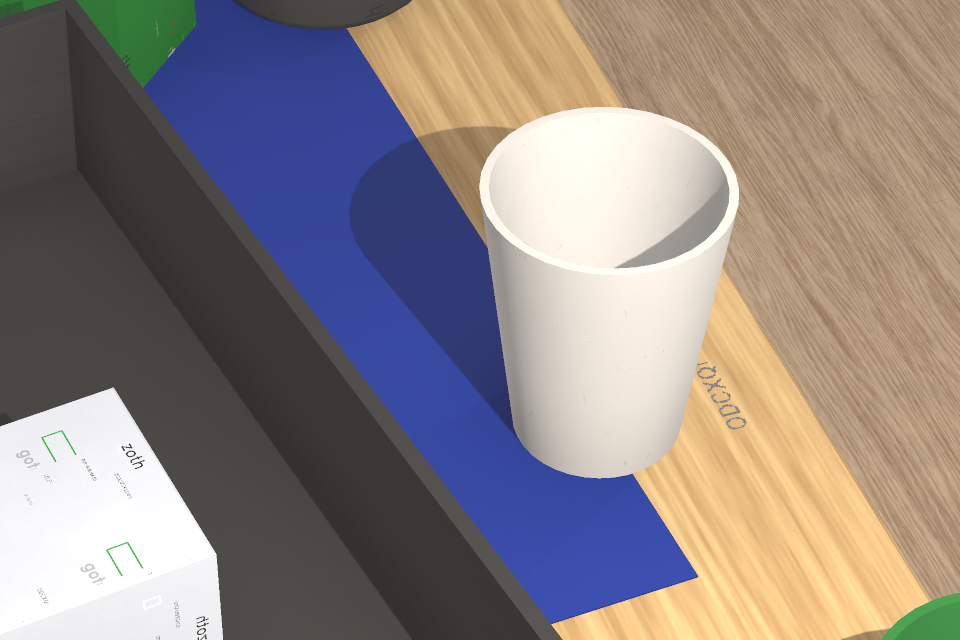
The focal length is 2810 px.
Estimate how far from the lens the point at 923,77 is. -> ~7.5 feet
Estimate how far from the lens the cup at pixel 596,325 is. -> ~2.8 feet
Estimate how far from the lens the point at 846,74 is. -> ~7.5 feet
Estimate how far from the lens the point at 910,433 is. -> ~6.5 feet
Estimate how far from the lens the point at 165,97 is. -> ~3.5 feet
